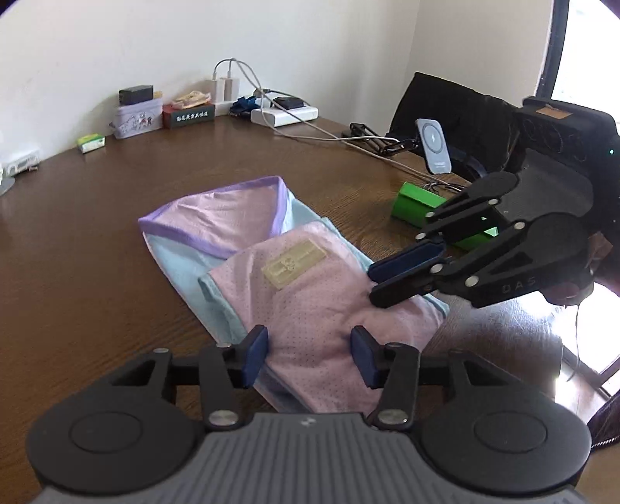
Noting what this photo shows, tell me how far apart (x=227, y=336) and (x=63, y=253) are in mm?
189

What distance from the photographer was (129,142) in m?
0.417

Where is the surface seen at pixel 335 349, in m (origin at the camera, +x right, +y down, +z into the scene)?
(0.013, 0.046, 0.149)

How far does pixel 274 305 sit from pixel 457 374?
111 millimetres

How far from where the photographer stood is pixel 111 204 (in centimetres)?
26.3

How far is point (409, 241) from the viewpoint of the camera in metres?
0.281

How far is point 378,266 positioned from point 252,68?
676 mm

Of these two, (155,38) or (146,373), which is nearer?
(146,373)

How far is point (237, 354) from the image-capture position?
10.2 centimetres

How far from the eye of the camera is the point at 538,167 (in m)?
0.152

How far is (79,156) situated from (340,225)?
0.466m

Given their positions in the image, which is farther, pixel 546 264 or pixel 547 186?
pixel 547 186

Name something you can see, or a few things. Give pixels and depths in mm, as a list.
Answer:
- brown table (97, 240): 218 mm
- green box (419, 206): 293 mm
- phone stand (436, 145): 382 mm
- power strip (285, 114): 517 mm

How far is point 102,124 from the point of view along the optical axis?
16.97 inches

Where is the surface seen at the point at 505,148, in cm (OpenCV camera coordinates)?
(54.8, -31.9, 63.0)

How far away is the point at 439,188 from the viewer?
1.332 feet

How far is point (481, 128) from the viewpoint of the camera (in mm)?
671

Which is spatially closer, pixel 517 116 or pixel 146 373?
pixel 146 373
